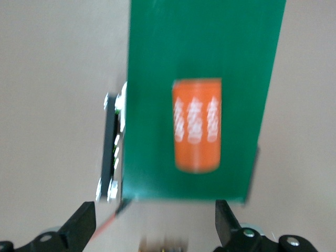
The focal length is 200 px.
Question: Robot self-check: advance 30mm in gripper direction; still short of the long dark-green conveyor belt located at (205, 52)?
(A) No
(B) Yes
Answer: (B)

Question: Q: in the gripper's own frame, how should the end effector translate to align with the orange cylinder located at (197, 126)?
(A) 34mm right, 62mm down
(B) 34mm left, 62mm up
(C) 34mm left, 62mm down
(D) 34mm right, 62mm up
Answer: (D)

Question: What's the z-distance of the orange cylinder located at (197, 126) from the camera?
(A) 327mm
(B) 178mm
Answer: (B)

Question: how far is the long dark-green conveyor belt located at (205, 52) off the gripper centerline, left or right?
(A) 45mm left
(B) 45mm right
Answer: (B)

